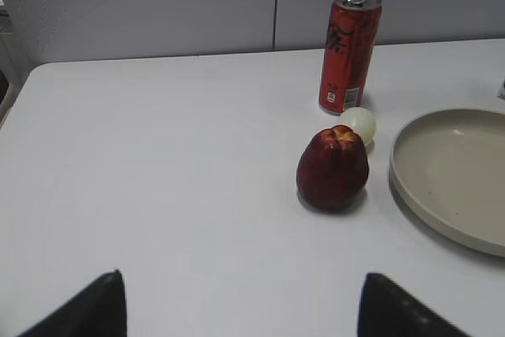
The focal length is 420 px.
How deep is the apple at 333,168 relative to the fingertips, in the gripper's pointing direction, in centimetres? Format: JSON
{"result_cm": 30.0}
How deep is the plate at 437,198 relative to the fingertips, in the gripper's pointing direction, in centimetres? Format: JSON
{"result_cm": 32.8}
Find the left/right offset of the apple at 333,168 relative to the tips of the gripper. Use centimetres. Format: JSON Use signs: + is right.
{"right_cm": 9.5}
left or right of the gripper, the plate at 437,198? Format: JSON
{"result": "right"}
